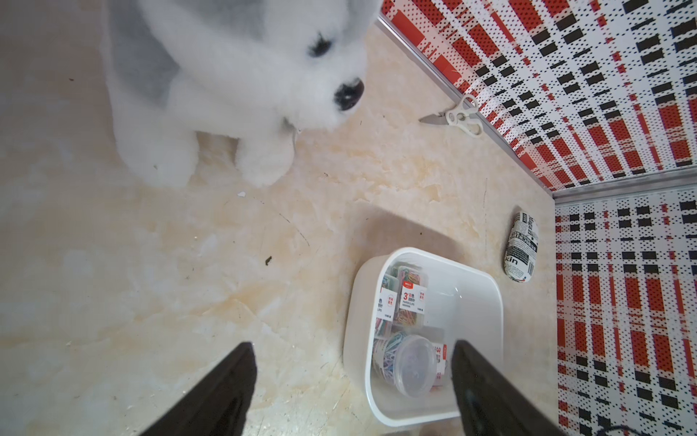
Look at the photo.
Input: distance from camera to the tub at (x=413, y=364)? Roughly is fine. Tell me briefly.
Output: Roughly 27cm from the viewpoint.
Input: Determine the distance from point (x=158, y=213) to the tub at (x=413, y=364). Roughly is fine. Tell me briefly.
Output: Best guess: 29cm.
Input: Judge whether point (x=455, y=86) lies more than 25cm away from the camera. True or false?
Output: True.
Input: Please determine whether the box at (x=486, y=302) is closer to the camera than point (x=431, y=59). True or false?
Output: True.
Input: Measure point (x=303, y=105) to the box at (x=486, y=302), straight line. Roughly is fine. Tell me briefly.
Output: Looks like 38cm.
